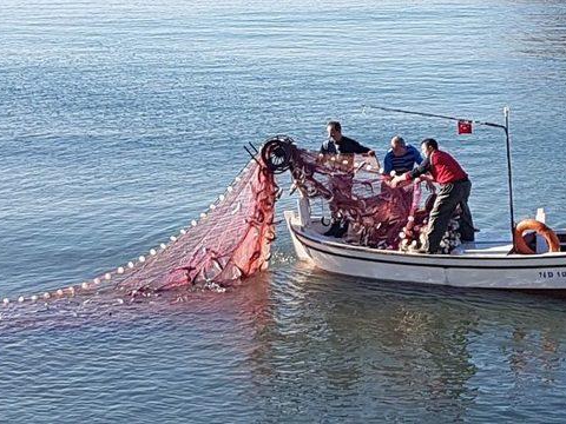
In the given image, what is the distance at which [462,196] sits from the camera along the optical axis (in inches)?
711

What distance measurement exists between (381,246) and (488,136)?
12442mm

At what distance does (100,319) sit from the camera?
18035 millimetres

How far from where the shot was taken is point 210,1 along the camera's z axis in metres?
73.2

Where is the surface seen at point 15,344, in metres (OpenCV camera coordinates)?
(-3.89, 1.93, 17.18)

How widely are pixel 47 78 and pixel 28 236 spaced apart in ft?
64.4

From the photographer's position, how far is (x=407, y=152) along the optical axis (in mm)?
19022

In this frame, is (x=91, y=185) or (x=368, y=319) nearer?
(x=368, y=319)

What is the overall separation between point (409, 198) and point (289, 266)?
108 inches

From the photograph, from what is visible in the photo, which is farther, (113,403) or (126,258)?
(126,258)

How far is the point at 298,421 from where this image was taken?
48.5ft

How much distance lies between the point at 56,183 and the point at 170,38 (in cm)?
2769

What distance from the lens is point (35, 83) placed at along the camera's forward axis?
40.9m

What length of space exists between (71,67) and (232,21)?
17062mm

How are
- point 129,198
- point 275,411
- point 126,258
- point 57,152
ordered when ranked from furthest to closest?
point 57,152, point 129,198, point 126,258, point 275,411

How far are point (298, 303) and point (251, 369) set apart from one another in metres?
2.66

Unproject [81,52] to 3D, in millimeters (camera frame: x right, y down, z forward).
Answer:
(-8299, -6598, 48664)

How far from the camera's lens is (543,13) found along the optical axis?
192 feet

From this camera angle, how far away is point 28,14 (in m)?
67.7

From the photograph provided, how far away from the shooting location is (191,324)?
17.8 meters

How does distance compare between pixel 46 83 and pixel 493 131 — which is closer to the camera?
pixel 493 131

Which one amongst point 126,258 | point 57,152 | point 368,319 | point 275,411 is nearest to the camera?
point 275,411

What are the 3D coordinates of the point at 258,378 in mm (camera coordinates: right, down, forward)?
(-328, 2267, 15956)
